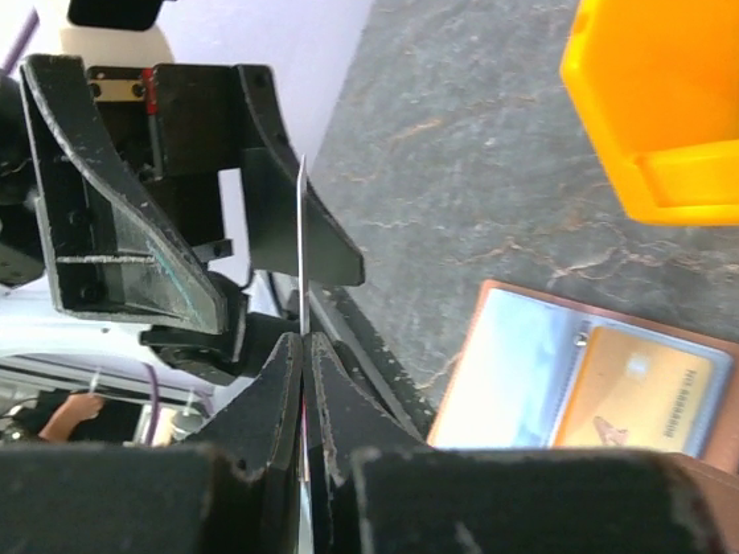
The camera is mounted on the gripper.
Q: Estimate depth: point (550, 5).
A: 0.360 m
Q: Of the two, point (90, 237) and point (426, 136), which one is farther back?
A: point (426, 136)
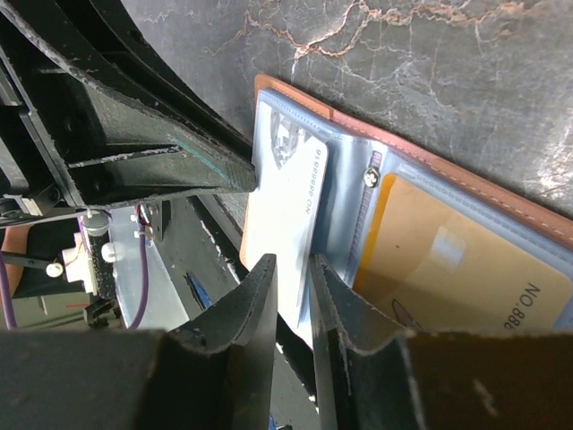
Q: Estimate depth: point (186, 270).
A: 0.334 m
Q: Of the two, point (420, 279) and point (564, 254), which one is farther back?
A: point (420, 279)
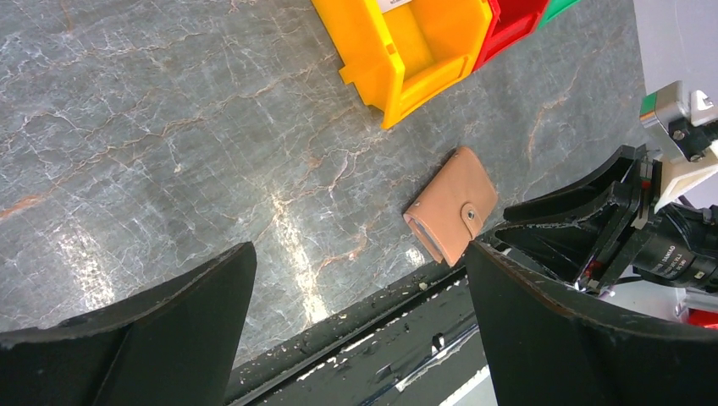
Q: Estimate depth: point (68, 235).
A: 0.234 m
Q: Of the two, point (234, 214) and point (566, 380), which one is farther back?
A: point (234, 214)
